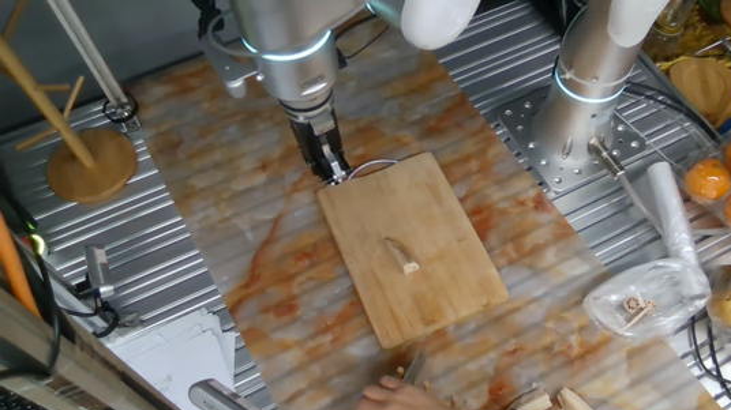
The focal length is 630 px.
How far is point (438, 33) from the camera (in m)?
0.638
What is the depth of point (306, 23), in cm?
65.2
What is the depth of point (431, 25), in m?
0.622
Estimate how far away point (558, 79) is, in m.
1.102
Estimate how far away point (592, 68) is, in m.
1.020
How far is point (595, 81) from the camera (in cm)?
104.0
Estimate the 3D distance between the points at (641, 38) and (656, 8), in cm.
6.3
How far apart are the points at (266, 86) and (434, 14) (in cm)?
23.7
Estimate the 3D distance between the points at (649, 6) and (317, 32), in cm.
50.8
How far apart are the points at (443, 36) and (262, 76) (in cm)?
22.3
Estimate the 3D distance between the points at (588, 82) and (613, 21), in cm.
13.9
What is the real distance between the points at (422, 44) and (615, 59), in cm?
47.1
